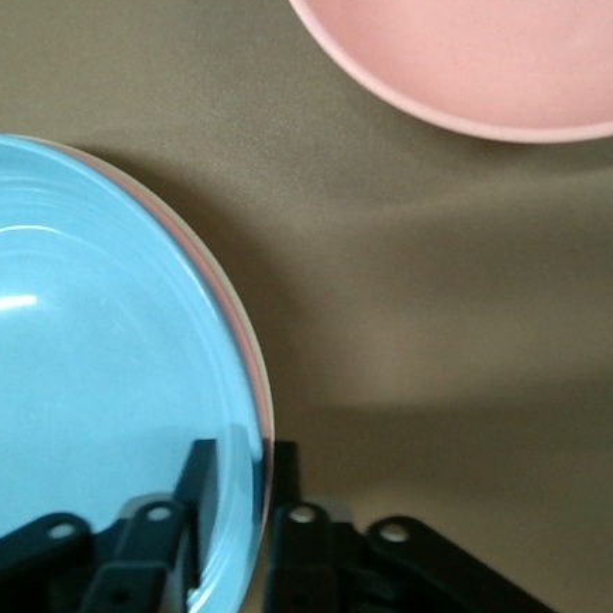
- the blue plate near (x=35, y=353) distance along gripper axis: 4.0 cm.
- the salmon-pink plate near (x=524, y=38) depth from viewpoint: 15.4 cm.
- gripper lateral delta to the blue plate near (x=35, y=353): Left by 7.9 cm.
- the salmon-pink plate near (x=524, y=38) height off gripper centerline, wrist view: Up by 12.8 cm.
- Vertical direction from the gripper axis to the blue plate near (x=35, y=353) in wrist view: Up.
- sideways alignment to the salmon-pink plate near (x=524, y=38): Right by 8.0 cm.
